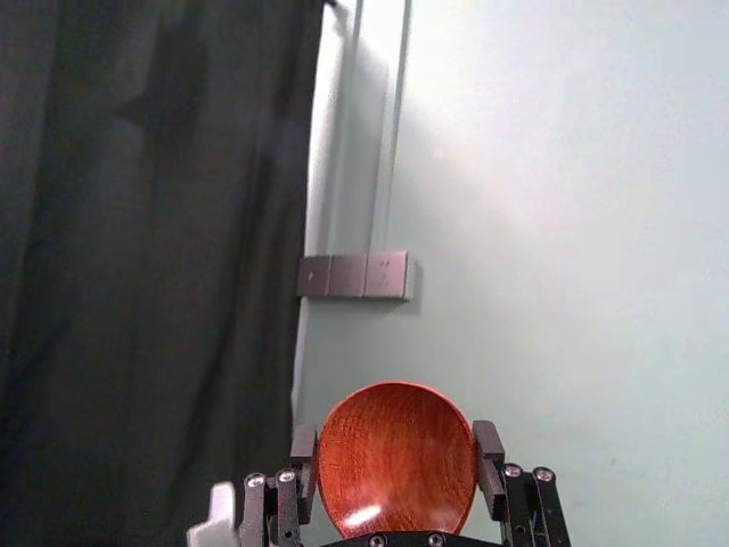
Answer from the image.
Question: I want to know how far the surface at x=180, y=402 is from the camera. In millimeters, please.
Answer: 815 mm.

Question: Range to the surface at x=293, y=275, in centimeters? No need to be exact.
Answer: 95 cm.

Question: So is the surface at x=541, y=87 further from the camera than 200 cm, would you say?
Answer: Nope.

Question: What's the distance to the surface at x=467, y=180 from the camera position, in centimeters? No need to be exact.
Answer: 83 cm.

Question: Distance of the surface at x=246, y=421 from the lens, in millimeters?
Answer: 880 mm.

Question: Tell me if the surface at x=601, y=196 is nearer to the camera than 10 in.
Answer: Nope.

